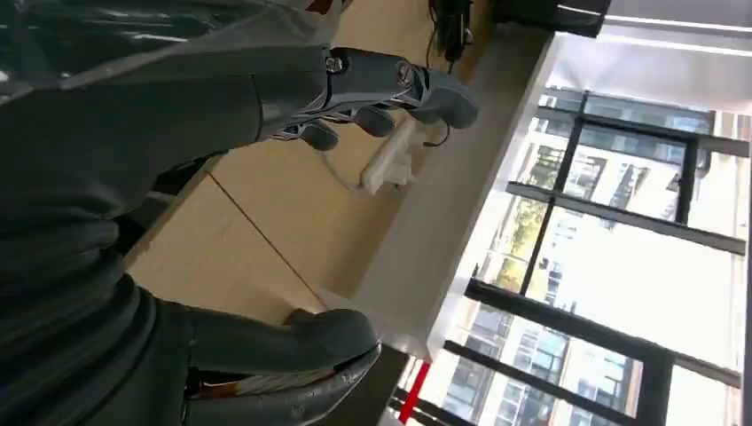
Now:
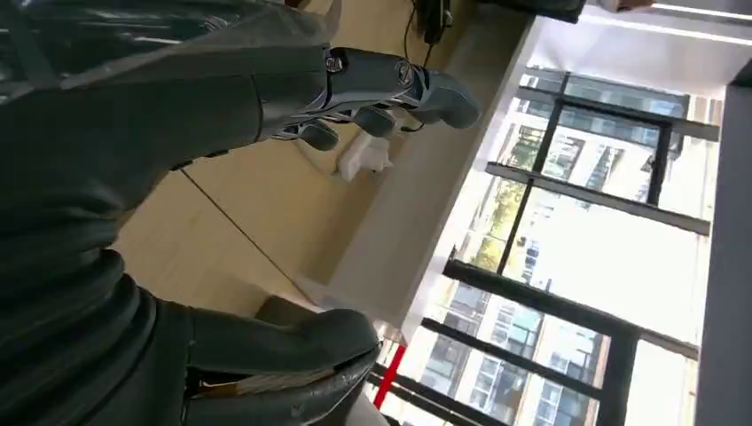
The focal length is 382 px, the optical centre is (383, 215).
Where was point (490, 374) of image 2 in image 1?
[514, 401]
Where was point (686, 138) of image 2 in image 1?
[714, 154]
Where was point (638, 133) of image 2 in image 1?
[662, 151]
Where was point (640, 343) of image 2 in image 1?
[675, 369]
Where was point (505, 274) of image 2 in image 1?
[527, 296]
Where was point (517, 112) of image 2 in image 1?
[536, 132]
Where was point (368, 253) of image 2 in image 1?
[391, 267]
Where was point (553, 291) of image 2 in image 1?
[579, 313]
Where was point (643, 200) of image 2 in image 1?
[671, 219]
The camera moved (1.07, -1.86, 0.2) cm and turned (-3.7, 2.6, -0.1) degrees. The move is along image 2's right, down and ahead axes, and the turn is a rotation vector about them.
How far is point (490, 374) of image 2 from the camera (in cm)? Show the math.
Same point in image 1: (514, 401)
Lens distortion: small
Corrected for the turn = (514, 401) rotated by (3.7, -2.6, 0.1) degrees = (491, 369)
Disparity in y = 369 − 374 = -5 px, too small to triangulate
Depth by eye ≈ 155.5 cm
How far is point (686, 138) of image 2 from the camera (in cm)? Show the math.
Same point in image 1: (714, 154)
Lens distortion: small
Corrected for the turn = (714, 154) rotated by (3.7, -2.6, 0.1) degrees = (689, 132)
Disparity in y = 132 − 138 = -6 px, too small to triangulate
Depth by eye ≈ 153.2 cm
